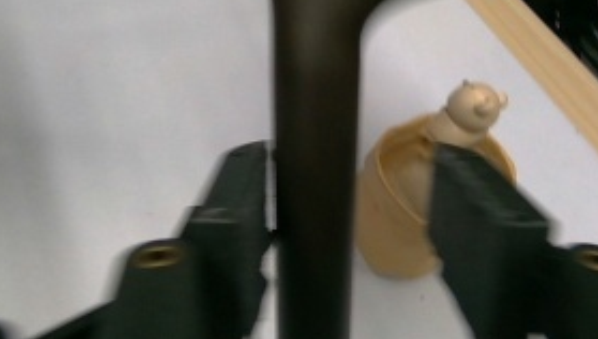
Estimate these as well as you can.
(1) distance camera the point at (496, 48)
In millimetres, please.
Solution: Approximately 402 mm.
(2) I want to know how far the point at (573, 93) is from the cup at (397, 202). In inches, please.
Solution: Approximately 12.0 in.
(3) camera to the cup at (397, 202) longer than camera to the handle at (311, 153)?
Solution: Yes.
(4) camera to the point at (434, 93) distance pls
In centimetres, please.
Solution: Approximately 36.2 cm.
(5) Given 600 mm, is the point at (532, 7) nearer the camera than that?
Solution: No.
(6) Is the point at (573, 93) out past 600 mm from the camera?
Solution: No.
